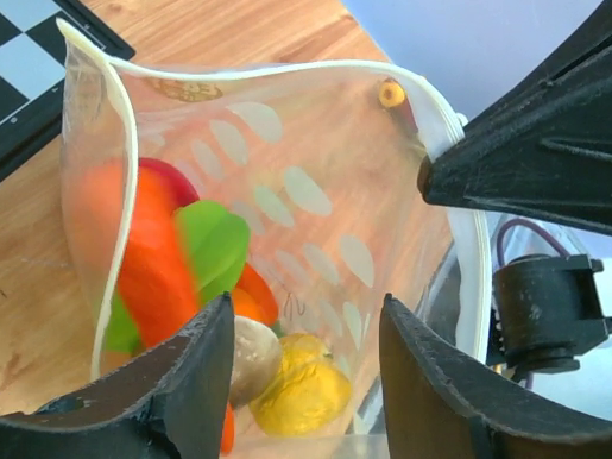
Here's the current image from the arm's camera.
(1) Tell me whether the jaws would still fall short of the carrot located at (x=263, y=295) once pushed 3in along their axis. (Y/N)
Solution: Y.
(2) what's the side-to-side gap from the fingers to the carrot located at (x=263, y=295)
Solution: 1.2in to the left.
